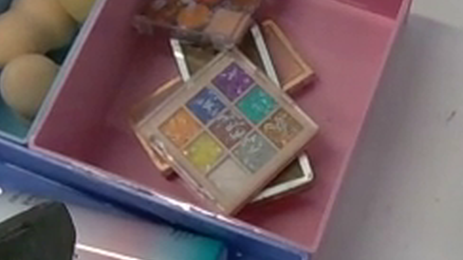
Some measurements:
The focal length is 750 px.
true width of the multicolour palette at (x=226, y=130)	7.0 cm
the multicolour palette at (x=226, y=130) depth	39.7 cm
